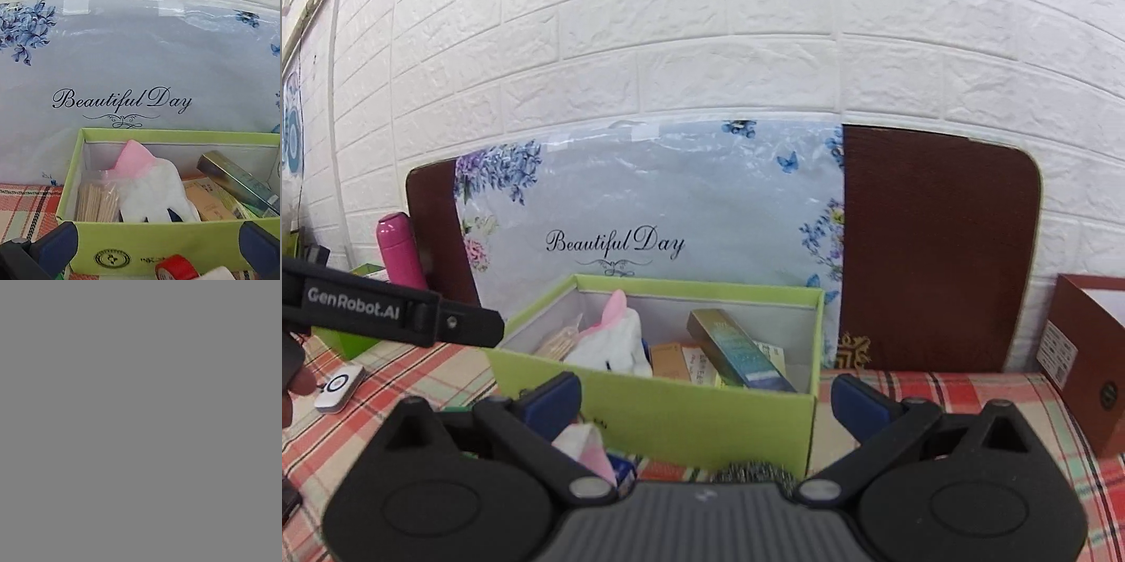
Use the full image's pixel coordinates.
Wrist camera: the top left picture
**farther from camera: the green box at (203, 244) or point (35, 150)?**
point (35, 150)

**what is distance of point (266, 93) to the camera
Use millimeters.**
about 367 millimeters

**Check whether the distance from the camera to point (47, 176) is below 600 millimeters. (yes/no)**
yes

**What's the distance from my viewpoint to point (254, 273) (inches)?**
about 11.7 inches

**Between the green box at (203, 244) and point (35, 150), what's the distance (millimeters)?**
about 260 millimeters

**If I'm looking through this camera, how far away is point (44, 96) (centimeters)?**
about 36.1 centimeters

